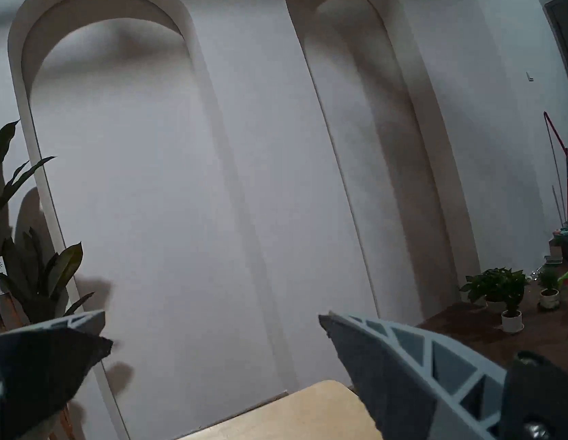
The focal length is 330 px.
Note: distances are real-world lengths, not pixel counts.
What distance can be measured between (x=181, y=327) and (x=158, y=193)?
63.6 centimetres

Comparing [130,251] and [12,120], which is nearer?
[12,120]

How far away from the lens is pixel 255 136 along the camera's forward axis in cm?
147.0

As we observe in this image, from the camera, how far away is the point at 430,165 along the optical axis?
7.032ft

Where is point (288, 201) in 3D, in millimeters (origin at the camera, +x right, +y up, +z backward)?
(29, 86, -1520)

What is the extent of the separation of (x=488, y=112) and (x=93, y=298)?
2540 millimetres

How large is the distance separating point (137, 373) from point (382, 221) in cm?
151.8

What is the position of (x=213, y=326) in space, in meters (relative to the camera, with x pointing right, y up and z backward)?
(-0.320, -0.506, -1.531)

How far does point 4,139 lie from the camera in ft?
2.831

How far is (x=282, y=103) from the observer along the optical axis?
5.041 feet

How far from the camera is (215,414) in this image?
1.510 meters

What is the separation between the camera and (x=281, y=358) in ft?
5.183

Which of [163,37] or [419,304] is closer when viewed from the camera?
[163,37]

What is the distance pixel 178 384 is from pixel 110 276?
0.601 metres

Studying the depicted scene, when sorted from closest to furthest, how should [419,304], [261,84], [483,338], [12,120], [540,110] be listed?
[12,120] < [261,84] < [483,338] < [419,304] < [540,110]

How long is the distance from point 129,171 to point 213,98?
1.656 ft

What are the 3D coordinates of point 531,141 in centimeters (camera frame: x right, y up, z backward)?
(208.2, 64.7, -272.8)

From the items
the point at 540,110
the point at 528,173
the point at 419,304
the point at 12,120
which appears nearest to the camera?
the point at 12,120

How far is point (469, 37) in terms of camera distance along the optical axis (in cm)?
216.2

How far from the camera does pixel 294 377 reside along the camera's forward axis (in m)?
1.508

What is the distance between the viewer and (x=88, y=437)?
1101 mm

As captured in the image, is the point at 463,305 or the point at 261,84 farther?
the point at 463,305

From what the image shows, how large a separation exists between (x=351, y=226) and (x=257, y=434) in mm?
1388
